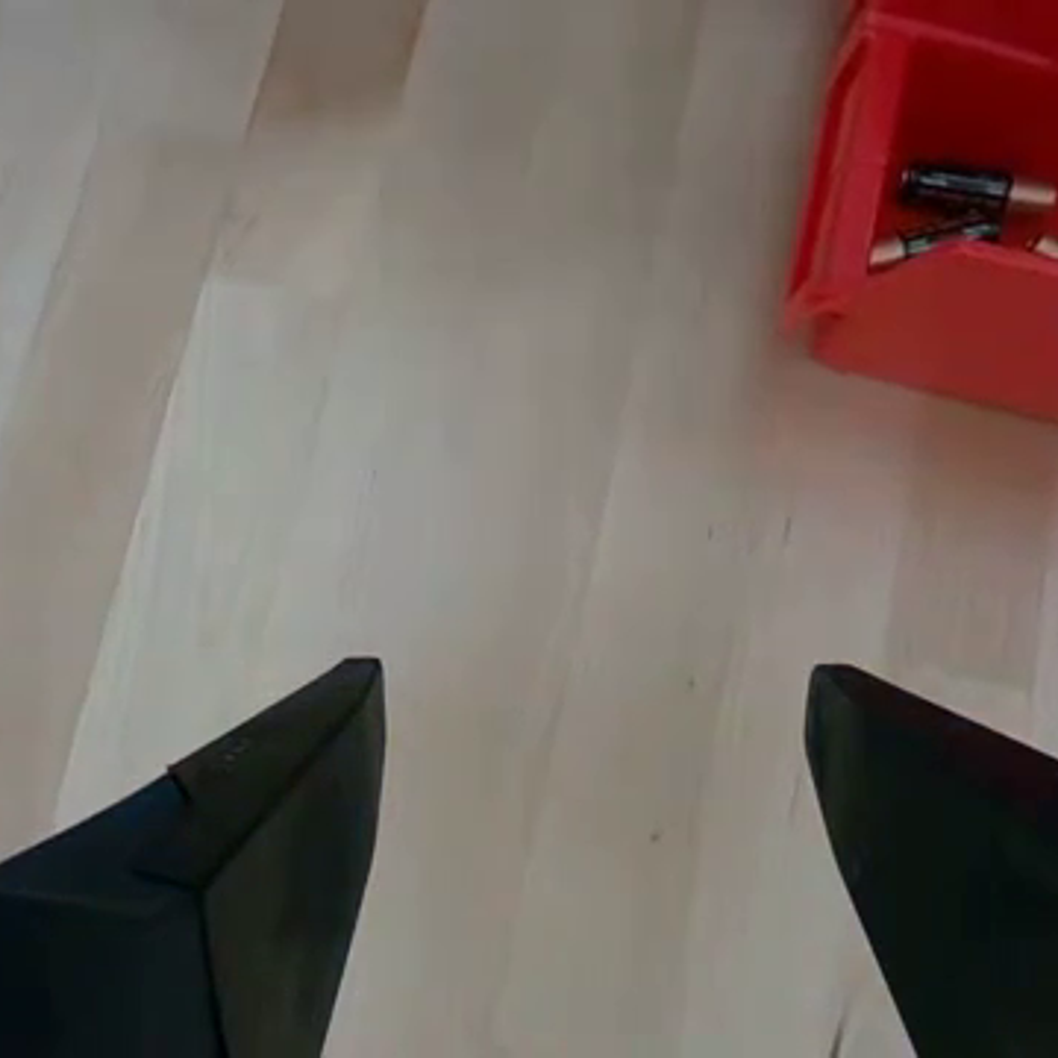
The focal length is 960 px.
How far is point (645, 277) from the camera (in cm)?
31.0
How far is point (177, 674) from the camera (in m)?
0.29
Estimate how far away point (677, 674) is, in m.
0.29
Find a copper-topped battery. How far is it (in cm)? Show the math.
Position in the image: (938, 186)
Endpoints: (900, 179), (1055, 201)
Apparent size = sqrt((1055 - 900)**2 + (201 - 179)**2) = 157 px
Physical size ~ 5.1 cm
Depth = focal length * physical size / apparent size = 960 * 5.1 / 157 = 31.2 cm
